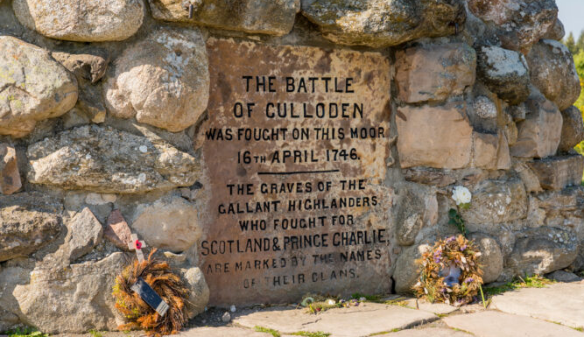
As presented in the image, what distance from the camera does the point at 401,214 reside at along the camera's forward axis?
3405 millimetres

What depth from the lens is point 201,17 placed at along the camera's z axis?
8.71 feet

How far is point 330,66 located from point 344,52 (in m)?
0.11

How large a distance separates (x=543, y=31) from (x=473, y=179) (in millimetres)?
1040

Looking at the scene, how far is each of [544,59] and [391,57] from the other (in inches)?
43.4

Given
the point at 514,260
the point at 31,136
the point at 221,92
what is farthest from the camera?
the point at 514,260

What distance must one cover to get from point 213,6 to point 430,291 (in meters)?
1.79

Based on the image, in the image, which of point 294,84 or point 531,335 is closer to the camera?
point 531,335

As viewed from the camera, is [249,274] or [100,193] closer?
[100,193]

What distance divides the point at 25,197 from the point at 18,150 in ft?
0.63

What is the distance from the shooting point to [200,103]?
2746mm

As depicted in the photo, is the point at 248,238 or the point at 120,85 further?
the point at 248,238

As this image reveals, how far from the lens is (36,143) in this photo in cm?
246

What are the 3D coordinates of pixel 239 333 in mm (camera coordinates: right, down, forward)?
(-223, 703, 2610)

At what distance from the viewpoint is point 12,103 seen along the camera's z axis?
7.77 ft

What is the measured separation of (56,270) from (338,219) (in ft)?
4.80

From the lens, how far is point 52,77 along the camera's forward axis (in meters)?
2.41

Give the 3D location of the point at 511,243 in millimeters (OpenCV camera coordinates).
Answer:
(1289, 442, 3608)

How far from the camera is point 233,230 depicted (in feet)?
10.00

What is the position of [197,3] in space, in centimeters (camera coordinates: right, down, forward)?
(-40, -69, 259)

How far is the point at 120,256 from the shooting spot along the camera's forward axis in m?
2.59

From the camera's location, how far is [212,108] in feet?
9.71

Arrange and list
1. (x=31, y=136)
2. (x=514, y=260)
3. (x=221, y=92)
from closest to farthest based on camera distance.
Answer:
(x=31, y=136) → (x=221, y=92) → (x=514, y=260)
